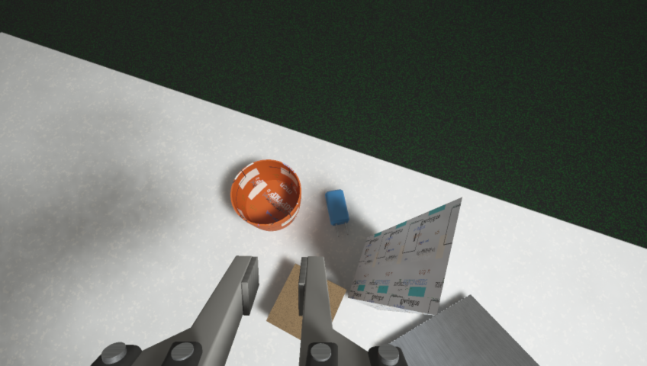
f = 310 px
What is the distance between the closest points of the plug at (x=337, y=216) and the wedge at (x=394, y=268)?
2.6 cm

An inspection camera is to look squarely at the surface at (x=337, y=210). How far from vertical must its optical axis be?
0°

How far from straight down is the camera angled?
22°

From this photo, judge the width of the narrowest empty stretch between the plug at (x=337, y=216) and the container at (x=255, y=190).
3.5 cm

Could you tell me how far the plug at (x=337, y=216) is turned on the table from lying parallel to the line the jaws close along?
79°

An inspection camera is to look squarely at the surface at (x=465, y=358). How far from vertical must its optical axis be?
32°

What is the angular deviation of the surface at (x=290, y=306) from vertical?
90°

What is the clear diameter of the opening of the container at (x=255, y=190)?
8.5 cm

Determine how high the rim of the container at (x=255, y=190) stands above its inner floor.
5.4 cm

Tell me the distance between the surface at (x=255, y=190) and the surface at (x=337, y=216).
12.5 cm

